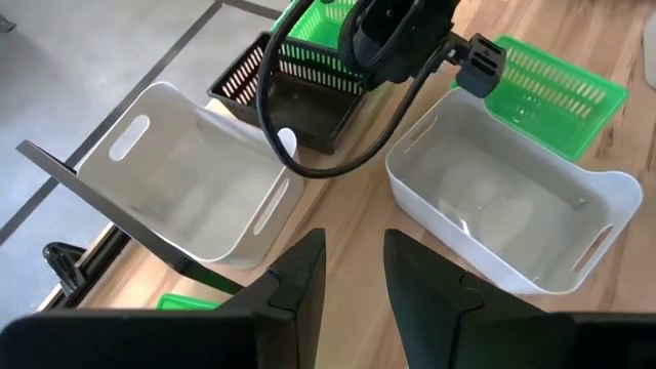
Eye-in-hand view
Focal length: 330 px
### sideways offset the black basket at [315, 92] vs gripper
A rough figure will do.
left by 3 cm

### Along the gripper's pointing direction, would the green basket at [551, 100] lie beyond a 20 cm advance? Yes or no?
yes

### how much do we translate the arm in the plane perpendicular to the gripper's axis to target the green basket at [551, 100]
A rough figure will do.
right by 27 cm; up by 2 cm

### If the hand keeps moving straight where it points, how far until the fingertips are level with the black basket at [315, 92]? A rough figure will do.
~39 cm

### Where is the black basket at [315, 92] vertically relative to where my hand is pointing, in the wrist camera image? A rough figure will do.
up by 2 cm

